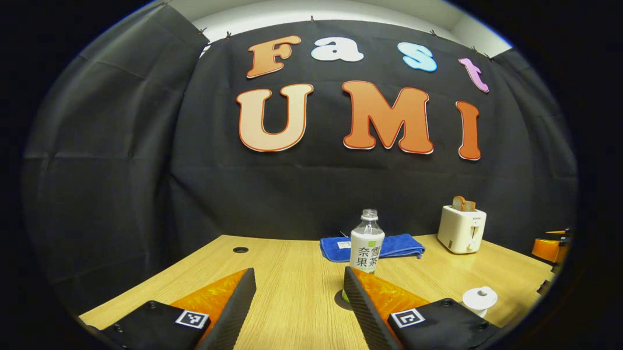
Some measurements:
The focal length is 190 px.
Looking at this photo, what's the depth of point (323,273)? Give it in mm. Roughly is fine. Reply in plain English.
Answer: Roughly 434 mm.
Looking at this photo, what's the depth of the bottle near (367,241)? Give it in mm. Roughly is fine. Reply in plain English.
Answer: Roughly 282 mm.
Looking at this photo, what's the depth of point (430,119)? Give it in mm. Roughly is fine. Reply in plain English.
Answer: Roughly 695 mm.
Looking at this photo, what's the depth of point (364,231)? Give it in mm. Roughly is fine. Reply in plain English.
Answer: Roughly 292 mm.
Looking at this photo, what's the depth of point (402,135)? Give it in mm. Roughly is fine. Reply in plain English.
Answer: Roughly 694 mm.
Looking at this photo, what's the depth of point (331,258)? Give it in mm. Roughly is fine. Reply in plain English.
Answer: Roughly 528 mm.
